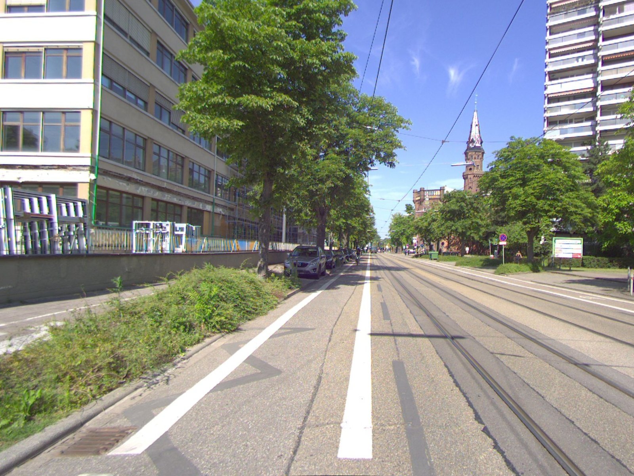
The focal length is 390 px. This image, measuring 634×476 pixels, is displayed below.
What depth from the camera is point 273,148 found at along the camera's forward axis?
41.1 ft

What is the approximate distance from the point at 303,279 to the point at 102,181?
657 inches

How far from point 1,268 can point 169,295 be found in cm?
382

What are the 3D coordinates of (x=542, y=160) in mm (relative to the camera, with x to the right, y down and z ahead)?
(17263, -5727, 28963)

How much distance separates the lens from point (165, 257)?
14.9 meters

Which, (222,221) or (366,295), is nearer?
(366,295)

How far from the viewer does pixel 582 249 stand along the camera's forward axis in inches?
1684

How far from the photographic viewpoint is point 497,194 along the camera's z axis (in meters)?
34.8

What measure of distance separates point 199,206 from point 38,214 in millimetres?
31671

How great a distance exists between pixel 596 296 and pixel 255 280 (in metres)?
11.3

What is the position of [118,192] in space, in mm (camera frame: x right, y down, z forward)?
(-13232, -2887, 26926)

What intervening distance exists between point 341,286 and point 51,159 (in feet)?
66.7

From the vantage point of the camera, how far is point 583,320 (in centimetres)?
807

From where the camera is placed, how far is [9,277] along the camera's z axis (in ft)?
28.1

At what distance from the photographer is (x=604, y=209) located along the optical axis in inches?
1362

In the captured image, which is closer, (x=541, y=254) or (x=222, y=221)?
(x=541, y=254)

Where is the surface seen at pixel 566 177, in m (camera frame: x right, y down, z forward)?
(18.67, -4.35, 28.17)

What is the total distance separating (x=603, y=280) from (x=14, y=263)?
24.2 meters

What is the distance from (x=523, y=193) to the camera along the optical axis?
28.1 metres

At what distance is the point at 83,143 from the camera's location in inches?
933

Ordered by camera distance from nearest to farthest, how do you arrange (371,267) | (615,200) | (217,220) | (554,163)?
1. (371,267)
2. (554,163)
3. (615,200)
4. (217,220)

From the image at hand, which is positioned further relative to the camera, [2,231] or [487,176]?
[487,176]

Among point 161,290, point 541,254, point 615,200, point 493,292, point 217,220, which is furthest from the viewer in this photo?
point 217,220
